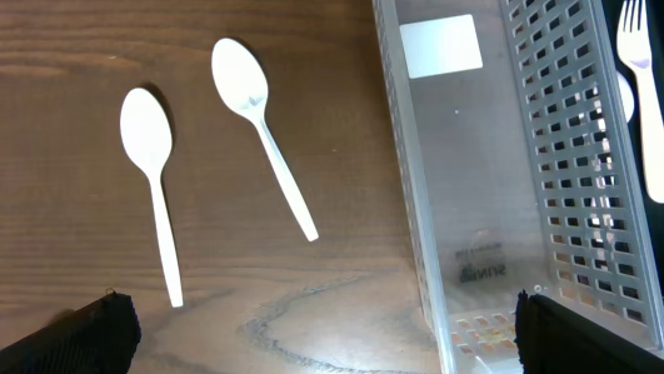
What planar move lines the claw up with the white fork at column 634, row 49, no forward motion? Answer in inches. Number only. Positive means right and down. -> [+9.7, -0.8]
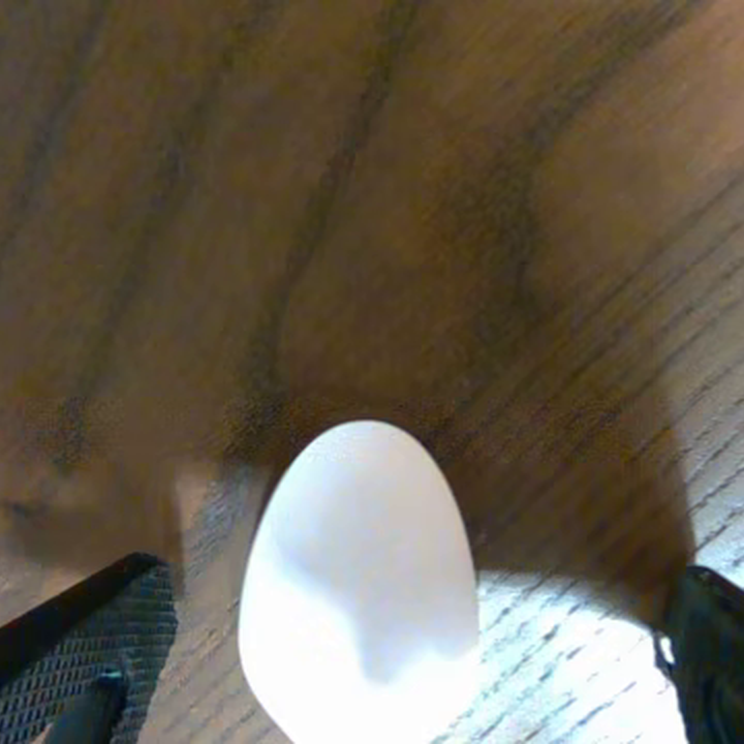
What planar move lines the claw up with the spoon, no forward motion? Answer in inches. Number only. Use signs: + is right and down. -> [-0.3, -0.1]
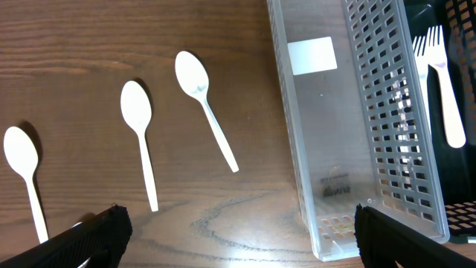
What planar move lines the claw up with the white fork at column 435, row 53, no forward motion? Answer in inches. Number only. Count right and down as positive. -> [+10.1, -1.2]
